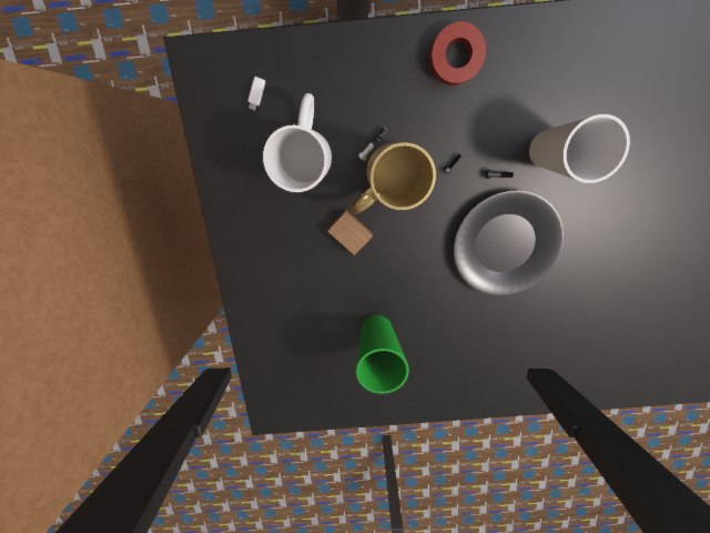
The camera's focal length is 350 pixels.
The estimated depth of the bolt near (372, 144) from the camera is 46 cm.
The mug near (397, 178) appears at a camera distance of 48 cm.
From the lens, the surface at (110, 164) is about 69 cm away.
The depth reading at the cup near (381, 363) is 51 cm.
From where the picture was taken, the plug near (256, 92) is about 44 cm away.
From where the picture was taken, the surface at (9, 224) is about 48 cm away.
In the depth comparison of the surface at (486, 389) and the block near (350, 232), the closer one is the block near (350, 232).
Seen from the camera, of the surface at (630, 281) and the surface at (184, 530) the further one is the surface at (184, 530).
